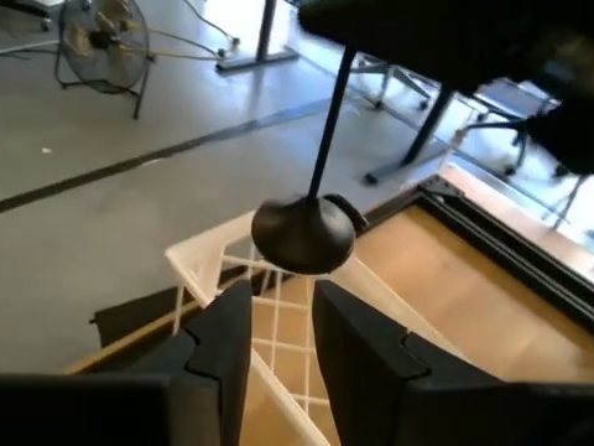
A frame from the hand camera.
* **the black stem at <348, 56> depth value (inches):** 7
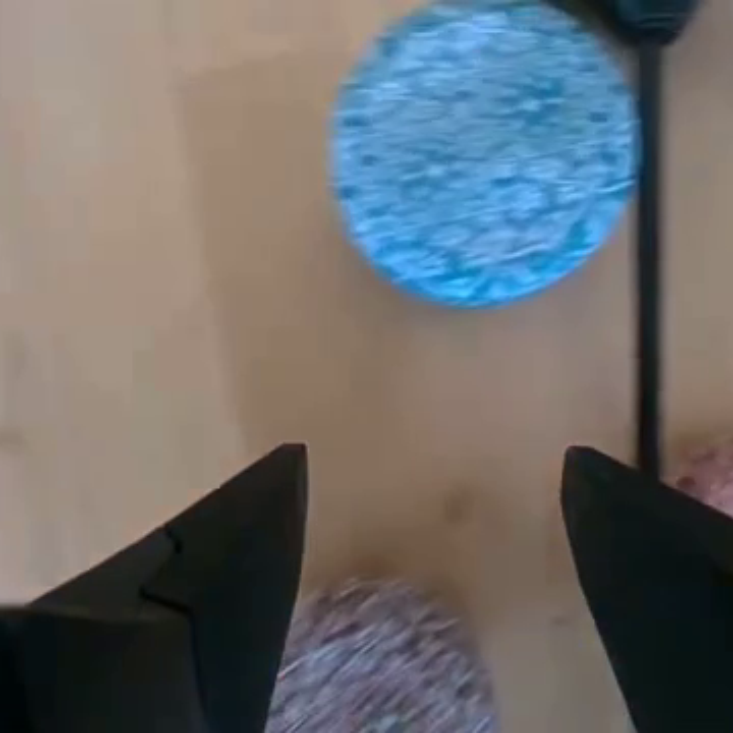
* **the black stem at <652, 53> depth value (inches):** 7
